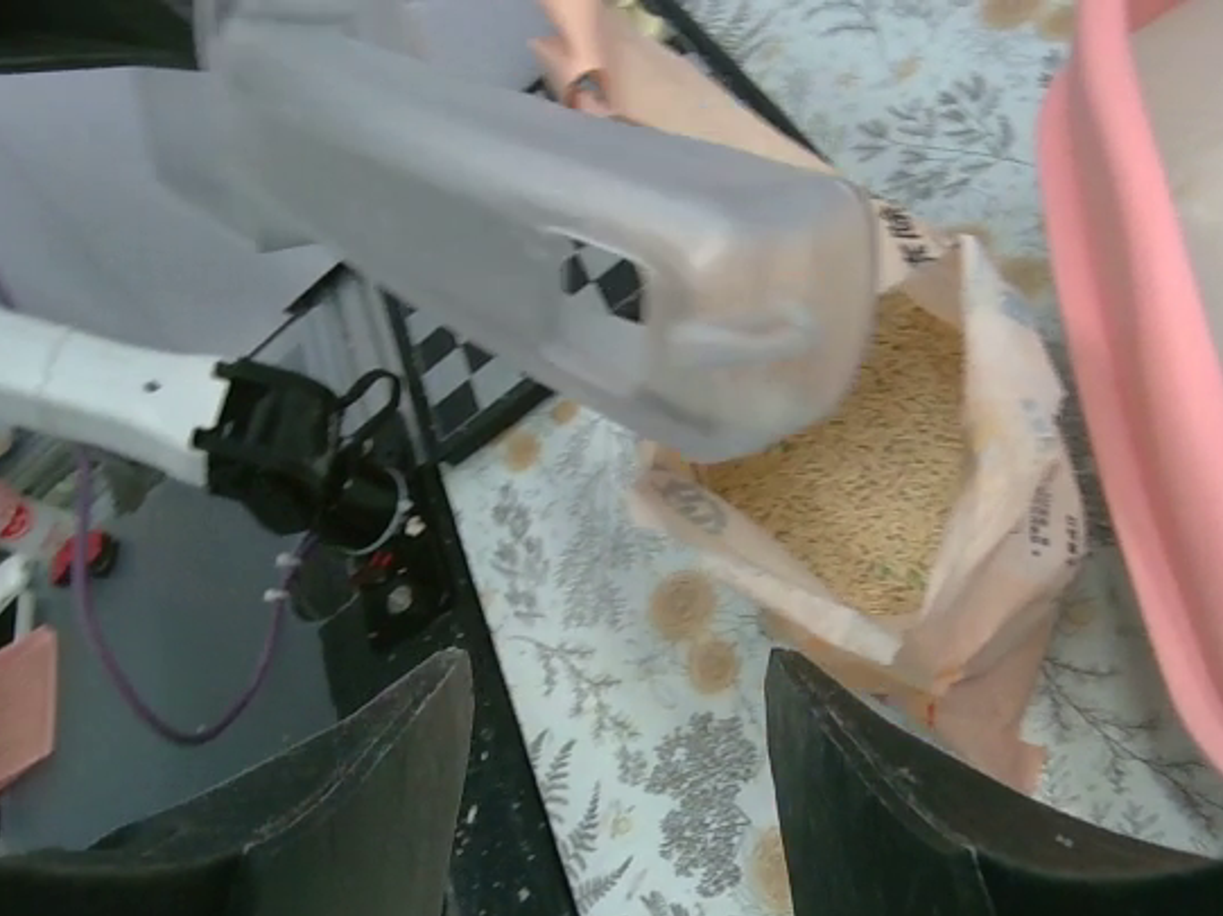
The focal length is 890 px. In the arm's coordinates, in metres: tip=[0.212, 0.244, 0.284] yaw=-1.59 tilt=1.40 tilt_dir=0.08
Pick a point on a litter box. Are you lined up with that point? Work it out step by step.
Litter box: pixel (1197, 163)
Going straight down, the gripper lands at: (962, 885)
Offset right in the picture ≈ 0.168 m
Offset up in the picture ≈ 0.314 m
Picture right, in the arm's axes = (cos(yaw), sin(yaw)) = (cos(-1.59), sin(-1.59)) = (-0.019, -1.000)
Picture up, in the arm's axes = (-sin(yaw), cos(yaw)) = (1.000, -0.019)
Move = offset right * picture right + offset up * picture up = 0.168 * (-0.019, -1.000) + 0.314 * (1.000, -0.019) = (0.311, -0.174) m
New position = tip + move = (0.212, 0.244) + (0.311, -0.174) = (0.523, 0.070) m
Distance to move = sqrt(0.311^2 + (-0.174)^2) = 0.356 m
Lined up (within 0.02 m)? 0.356 >= 0.02, so no
